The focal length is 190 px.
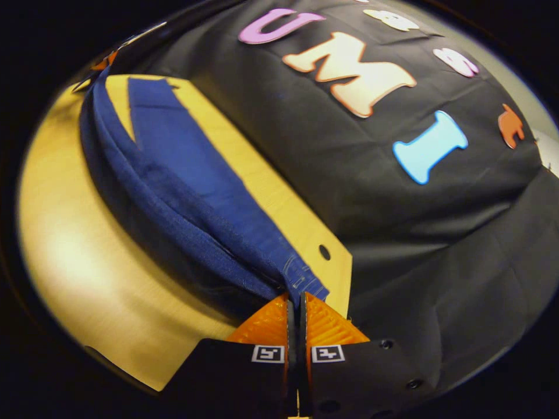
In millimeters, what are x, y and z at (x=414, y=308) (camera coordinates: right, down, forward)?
(501, 430, 471)

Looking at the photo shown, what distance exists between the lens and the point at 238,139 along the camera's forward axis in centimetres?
56.2

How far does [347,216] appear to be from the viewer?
0.59m

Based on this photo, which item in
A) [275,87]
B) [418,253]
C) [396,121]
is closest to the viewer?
[396,121]

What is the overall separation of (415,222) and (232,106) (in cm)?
81.5

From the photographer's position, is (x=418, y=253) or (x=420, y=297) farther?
(x=418, y=253)

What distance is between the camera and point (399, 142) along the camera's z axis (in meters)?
0.44

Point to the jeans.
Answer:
(159, 191)

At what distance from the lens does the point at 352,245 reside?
0.66 meters

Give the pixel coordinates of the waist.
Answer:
[301, 282]

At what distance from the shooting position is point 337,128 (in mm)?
482

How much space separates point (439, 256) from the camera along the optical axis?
52.9cm

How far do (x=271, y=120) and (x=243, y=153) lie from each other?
5.97 inches

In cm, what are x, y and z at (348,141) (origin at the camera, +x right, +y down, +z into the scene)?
(19.7, -22.9, 48.5)

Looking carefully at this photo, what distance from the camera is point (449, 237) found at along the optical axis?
0.51 m

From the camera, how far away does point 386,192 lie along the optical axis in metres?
0.51

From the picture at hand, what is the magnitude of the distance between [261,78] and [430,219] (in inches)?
32.42

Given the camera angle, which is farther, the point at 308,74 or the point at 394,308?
the point at 394,308

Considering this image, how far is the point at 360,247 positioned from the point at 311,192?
31.4 centimetres
